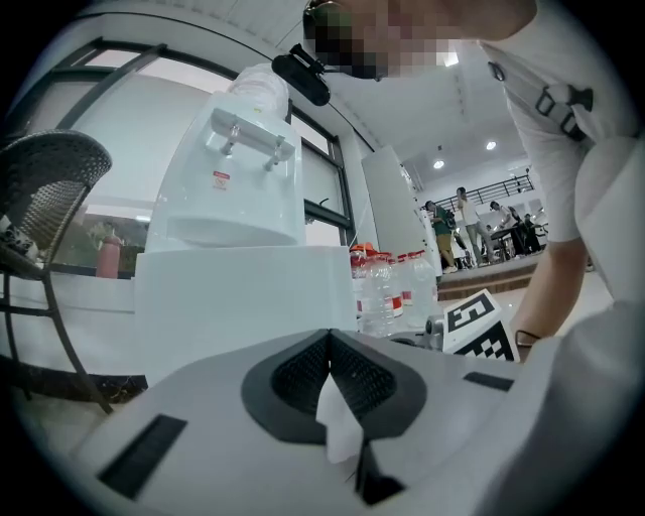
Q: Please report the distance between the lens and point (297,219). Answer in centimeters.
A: Its depth is about 35.6cm.
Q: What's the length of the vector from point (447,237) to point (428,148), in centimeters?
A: My estimate is 179.8cm.
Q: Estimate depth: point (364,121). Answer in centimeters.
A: 202.5cm from the camera.
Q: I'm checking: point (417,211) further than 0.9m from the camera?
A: yes
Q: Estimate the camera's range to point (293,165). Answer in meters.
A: About 0.388m.
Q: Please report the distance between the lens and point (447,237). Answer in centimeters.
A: Its depth is about 241.7cm.
